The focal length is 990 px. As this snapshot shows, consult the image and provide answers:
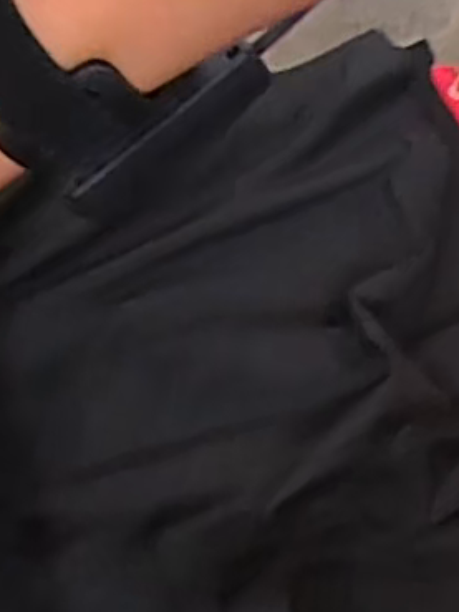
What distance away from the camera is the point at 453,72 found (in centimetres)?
49.3

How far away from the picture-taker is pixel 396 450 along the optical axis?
373 mm

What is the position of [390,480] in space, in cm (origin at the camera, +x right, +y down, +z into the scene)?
(5.9, 6.3, 37.3)

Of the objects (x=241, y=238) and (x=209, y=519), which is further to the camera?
(x=241, y=238)

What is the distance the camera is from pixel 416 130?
44.2cm

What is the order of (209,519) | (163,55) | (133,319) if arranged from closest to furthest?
(163,55) < (209,519) < (133,319)

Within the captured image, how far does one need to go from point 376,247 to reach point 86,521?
0.509 ft

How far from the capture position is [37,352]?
1.371 ft

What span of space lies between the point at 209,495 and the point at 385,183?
0.151 m

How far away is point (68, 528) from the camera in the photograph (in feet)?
1.267

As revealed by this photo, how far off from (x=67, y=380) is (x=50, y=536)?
6.1cm

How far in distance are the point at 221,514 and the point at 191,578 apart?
0.080 feet

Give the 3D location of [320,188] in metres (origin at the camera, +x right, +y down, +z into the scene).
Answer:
(0.040, -0.052, 0.436)

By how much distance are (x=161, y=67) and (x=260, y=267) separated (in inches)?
7.36

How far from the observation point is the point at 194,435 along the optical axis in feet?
1.317

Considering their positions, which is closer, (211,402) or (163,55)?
(163,55)

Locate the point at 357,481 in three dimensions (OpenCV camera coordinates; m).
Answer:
(0.047, 0.063, 0.374)

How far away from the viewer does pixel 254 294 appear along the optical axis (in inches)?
16.38

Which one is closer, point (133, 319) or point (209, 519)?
point (209, 519)

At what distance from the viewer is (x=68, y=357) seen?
0.418 metres

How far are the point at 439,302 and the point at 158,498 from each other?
132 mm

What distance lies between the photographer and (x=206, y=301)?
0.417 m

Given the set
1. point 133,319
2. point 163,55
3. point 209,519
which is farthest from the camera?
point 133,319
